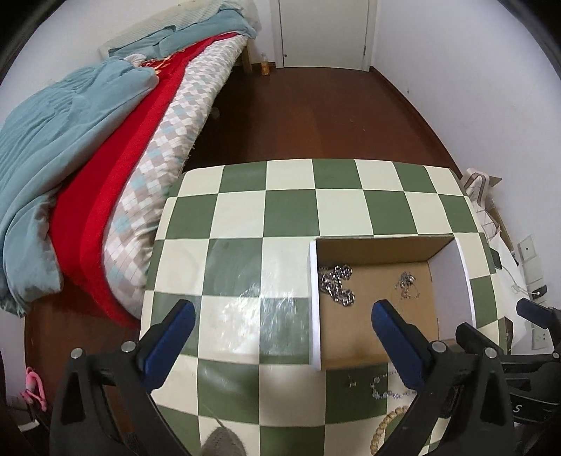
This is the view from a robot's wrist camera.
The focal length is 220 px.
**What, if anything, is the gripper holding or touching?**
It does not appear to be holding anything.

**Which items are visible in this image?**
Open box, chains, checkered table, bed, blankets, door, power outlets, robot gripper

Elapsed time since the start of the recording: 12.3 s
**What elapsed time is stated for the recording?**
12.3 s

**Judging by depth only, is pixel [289, 129] nearer to the viewer than pixel [194, 135]? Format: JSON**
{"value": false}

**How far into the scene is pixel [429, 340], counting from the camera? Report lengths in cm. Format: JSON**
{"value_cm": 19.9}

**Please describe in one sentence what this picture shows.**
A robot's gripper is positioned over a table with a green and white checkered surface, on which an open box holds small metallic items, with a bed and a door in the background.

**Between pixel [275, 122] and the open cardboard box near [315, 298], which is at greater depth? Format: JSON**
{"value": "pixel [275, 122]"}

**Estimate the distance between the camera and pixel [317, 393]. Report lengths in cm. Format: JSON**
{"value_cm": 18.8}

